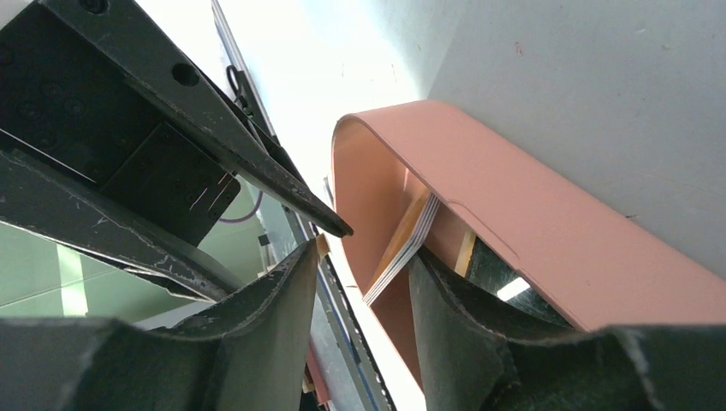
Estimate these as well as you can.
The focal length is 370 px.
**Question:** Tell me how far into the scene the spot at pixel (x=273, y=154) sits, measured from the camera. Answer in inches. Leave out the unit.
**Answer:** 7.2

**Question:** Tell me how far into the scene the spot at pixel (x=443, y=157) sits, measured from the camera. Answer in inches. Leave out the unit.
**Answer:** 4.3

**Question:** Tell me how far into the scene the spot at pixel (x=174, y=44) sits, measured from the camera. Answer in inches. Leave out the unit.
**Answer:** 5.1

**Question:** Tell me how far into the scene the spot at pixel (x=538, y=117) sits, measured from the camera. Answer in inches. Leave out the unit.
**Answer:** 4.5

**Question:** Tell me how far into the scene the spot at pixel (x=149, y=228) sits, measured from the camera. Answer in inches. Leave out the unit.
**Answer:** 4.9

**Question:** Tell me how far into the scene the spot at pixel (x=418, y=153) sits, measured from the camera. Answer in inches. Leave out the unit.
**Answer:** 4.3

